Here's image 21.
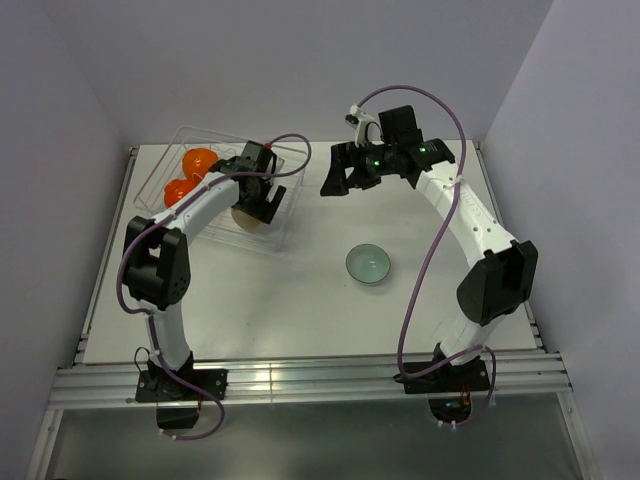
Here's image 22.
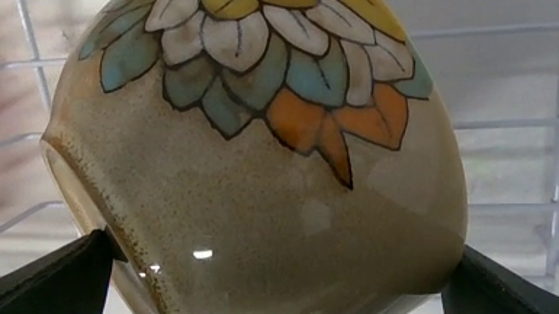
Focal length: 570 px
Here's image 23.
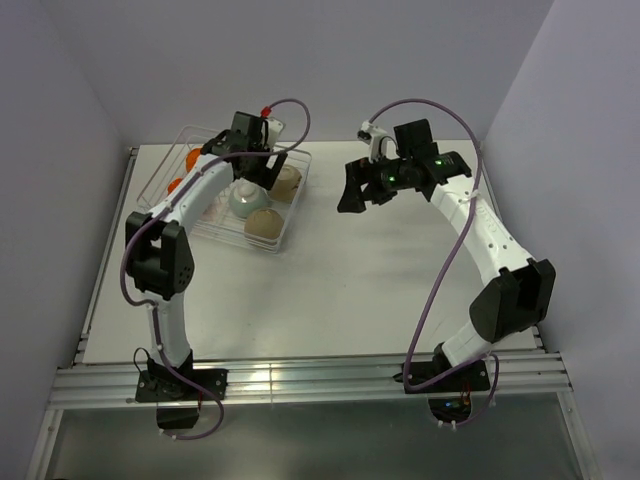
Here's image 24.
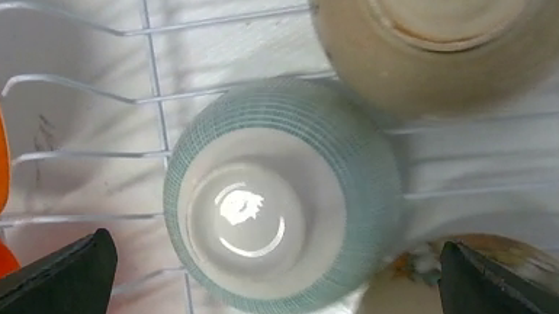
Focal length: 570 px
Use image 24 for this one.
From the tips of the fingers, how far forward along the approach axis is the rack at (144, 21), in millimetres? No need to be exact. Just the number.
171
